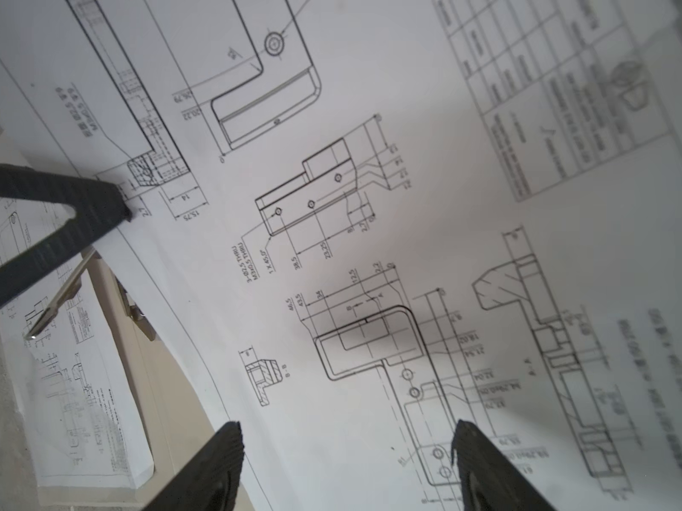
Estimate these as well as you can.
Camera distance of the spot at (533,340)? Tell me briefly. Its depth is about 9.9 cm.
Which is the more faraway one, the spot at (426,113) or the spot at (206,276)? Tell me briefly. My answer is the spot at (206,276).
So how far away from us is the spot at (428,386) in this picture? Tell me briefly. Depth: 11.6 cm.
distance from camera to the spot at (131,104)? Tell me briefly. About 14.3 cm from the camera.
